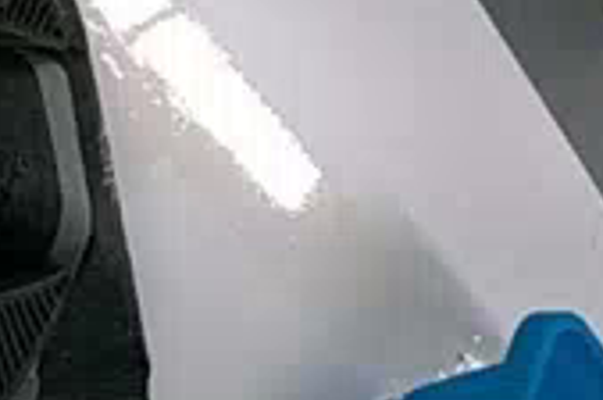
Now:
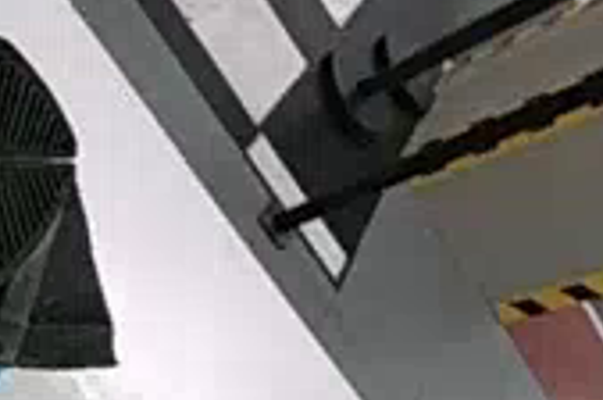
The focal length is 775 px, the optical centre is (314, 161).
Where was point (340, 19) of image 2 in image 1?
out of view
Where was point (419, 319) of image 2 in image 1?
[532, 33]
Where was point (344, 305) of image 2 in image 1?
hidden
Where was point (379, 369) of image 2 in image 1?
hidden
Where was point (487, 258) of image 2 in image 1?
out of view
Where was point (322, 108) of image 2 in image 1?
out of view
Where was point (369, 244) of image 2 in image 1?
out of view
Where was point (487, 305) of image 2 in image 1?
out of view
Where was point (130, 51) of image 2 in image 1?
out of view
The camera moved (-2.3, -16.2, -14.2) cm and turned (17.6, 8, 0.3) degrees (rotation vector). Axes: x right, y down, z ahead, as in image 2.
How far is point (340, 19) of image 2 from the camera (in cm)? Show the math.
In image 1: out of view, so can't triangulate
Depth by eye ≈ 260.9 cm
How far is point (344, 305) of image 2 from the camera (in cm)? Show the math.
In image 1: hidden, so can't triangulate
Depth by eye ≈ 201.3 cm
